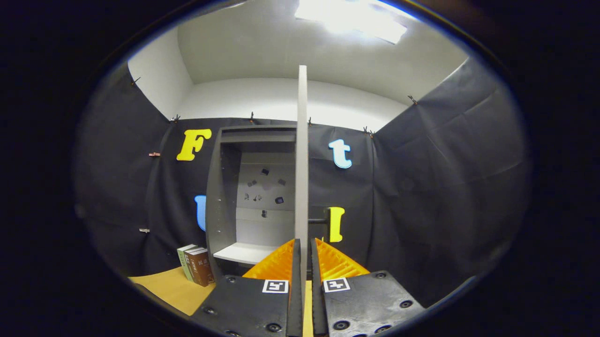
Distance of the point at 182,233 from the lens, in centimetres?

77.7

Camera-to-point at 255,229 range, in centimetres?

76.4

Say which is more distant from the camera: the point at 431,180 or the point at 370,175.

point at 370,175

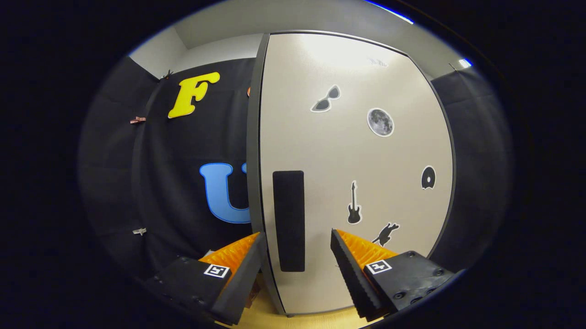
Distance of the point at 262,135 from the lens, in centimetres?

17.6

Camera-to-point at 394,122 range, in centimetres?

18.0

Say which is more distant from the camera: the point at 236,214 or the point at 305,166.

point at 236,214

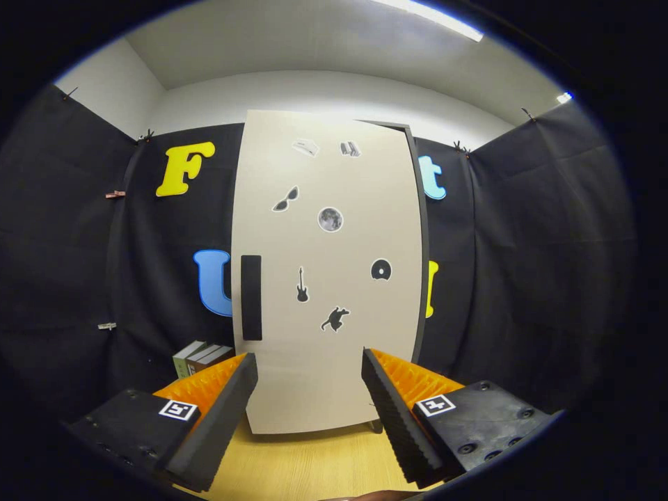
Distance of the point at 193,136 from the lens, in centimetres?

87.3

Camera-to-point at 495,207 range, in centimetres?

97.6

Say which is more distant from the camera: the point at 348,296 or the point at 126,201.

point at 126,201

